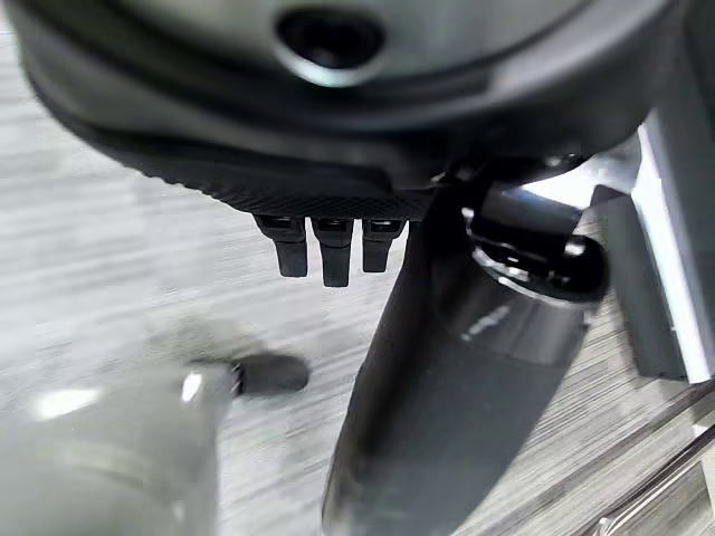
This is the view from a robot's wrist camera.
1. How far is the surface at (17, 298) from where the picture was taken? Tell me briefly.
The surface at (17, 298) has a depth from the camera of 47 centimeters.
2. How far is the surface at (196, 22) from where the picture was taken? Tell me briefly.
The surface at (196, 22) has a depth from the camera of 5 centimeters.
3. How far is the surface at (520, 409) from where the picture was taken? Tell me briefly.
The surface at (520, 409) has a depth from the camera of 8 centimeters.
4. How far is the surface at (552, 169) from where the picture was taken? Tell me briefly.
The surface at (552, 169) has a depth from the camera of 7 centimeters.
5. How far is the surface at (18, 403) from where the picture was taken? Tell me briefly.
The surface at (18, 403) has a depth from the camera of 46 centimeters.
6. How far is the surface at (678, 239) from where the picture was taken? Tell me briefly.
The surface at (678, 239) has a depth from the camera of 73 centimeters.
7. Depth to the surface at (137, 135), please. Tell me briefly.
The surface at (137, 135) has a depth from the camera of 6 centimeters.
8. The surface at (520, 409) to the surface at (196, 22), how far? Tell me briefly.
The surface at (520, 409) and the surface at (196, 22) are 9 centimeters apart.
